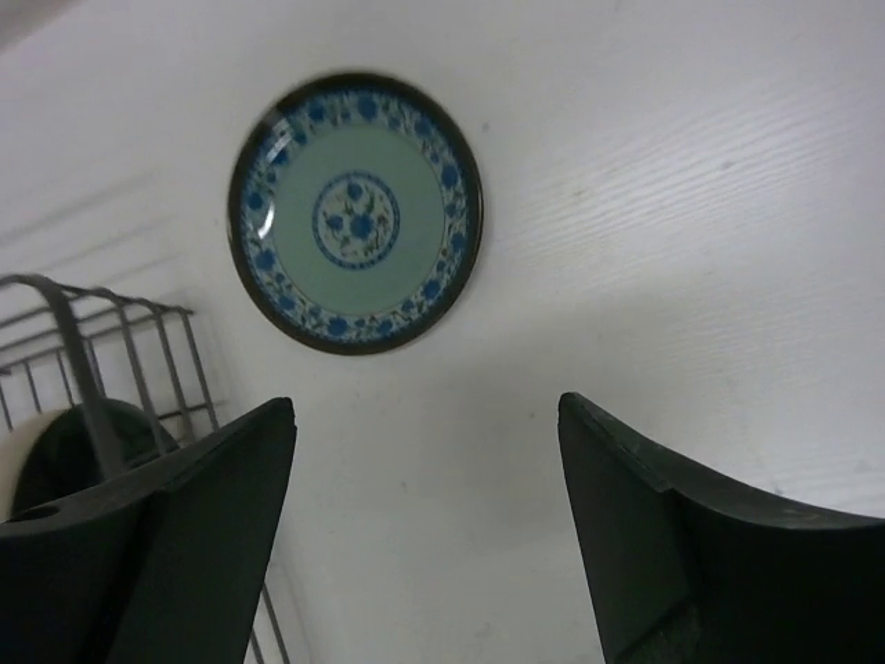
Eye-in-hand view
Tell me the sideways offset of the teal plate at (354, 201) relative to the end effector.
left 4.4 cm
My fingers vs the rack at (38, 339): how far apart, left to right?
left 29.0 cm
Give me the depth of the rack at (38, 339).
39.3 cm
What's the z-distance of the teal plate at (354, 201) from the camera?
30.5 cm
